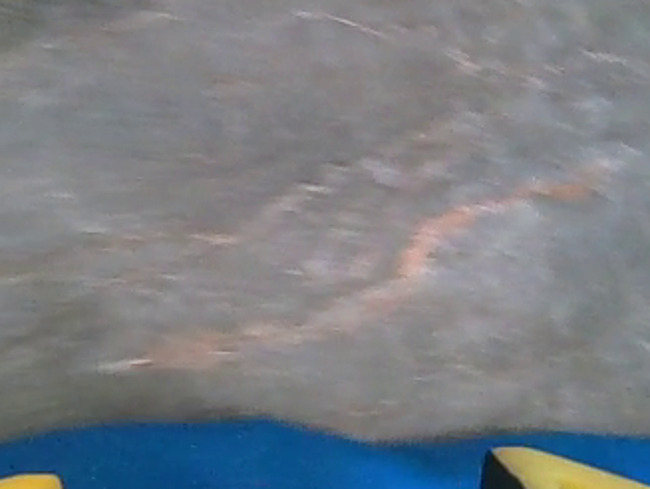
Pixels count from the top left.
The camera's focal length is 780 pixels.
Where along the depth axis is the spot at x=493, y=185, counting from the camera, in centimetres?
25.8 cm
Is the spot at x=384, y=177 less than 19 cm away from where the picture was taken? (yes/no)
No
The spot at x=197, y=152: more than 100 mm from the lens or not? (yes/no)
Yes
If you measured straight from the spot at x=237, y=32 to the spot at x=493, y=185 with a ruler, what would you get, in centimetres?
9.6 cm
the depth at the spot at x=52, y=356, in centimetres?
20.7 cm
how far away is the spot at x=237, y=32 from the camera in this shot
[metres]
0.233 m
